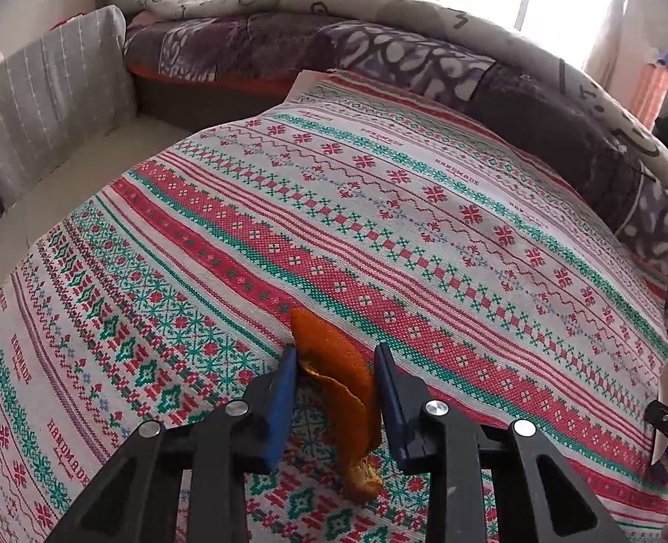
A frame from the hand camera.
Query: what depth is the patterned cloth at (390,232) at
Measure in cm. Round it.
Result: That's 17 centimetres.
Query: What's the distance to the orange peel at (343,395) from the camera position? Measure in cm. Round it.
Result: The orange peel at (343,395) sits about 10 centimetres away.
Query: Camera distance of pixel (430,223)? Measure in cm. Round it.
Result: 18 centimetres, roughly.
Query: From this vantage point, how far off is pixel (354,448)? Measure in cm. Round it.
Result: About 9 centimetres.
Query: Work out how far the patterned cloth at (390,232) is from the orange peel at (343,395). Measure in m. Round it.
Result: Somewhere around 0.11 metres.
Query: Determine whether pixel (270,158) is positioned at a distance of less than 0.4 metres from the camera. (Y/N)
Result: Y
